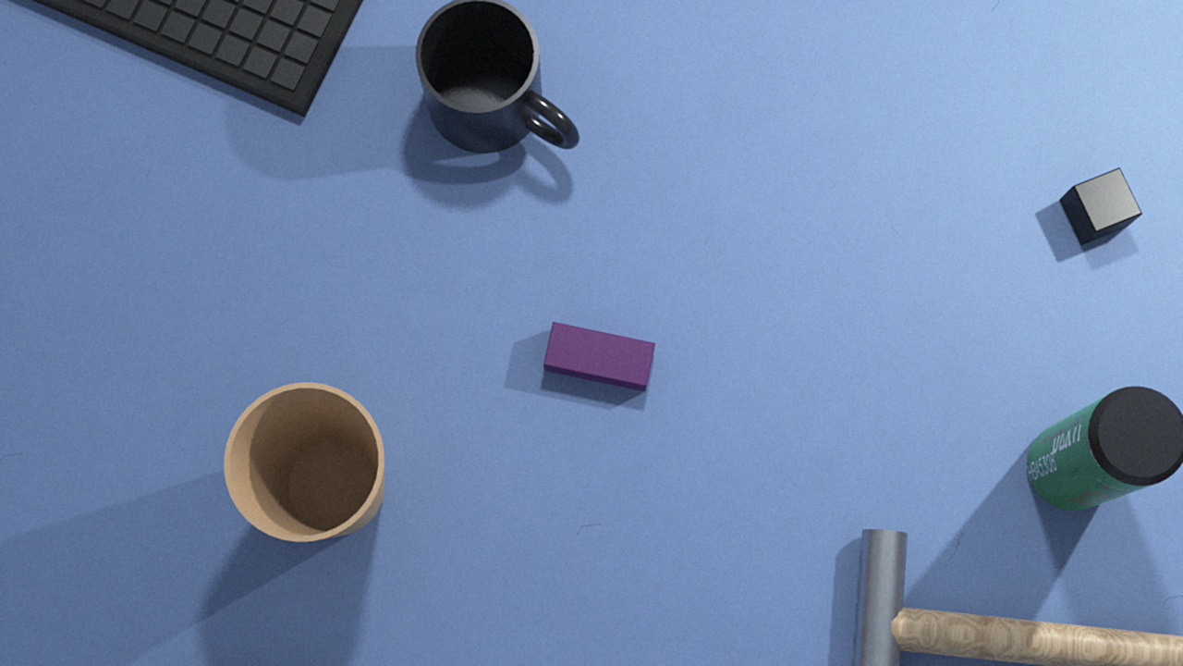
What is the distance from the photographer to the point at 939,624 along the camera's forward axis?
976mm

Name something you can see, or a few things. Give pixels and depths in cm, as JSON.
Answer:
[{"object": "can", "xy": [1107, 450], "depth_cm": 88.8}]

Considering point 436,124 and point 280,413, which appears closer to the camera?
point 280,413

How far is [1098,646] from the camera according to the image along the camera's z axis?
0.97m

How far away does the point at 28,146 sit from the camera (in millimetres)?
1058

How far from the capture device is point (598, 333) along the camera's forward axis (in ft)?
3.33

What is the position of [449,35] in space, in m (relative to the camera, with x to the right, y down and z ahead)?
(-0.086, -0.181, 1.035)

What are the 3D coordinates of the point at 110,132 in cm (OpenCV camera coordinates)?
(-30.1, -12.5, 106.0)

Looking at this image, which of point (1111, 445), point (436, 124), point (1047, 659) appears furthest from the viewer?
point (436, 124)

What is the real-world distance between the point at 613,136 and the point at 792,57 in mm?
125

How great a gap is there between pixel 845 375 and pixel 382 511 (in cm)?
29.1

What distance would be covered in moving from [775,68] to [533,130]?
16.1 centimetres

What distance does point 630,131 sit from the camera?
3.486 feet

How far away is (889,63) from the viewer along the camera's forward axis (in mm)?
1073

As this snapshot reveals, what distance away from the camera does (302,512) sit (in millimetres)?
1008

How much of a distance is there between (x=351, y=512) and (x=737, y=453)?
0.23 meters

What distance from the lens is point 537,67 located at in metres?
0.99

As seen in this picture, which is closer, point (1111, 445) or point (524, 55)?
point (1111, 445)
